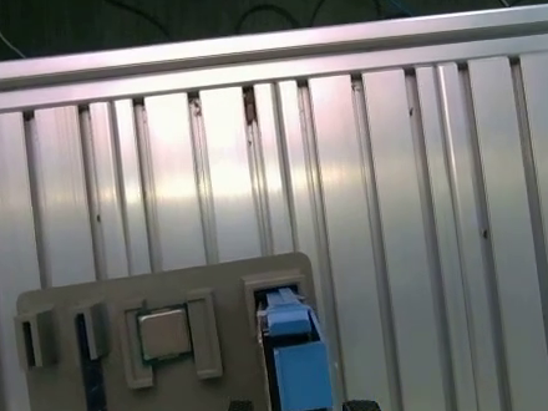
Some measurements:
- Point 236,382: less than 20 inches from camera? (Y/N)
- Y
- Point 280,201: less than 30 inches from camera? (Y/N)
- Y
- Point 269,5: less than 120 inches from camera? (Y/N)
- Y
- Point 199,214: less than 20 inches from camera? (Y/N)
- Y
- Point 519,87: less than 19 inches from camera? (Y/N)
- Y
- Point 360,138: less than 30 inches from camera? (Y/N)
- Y
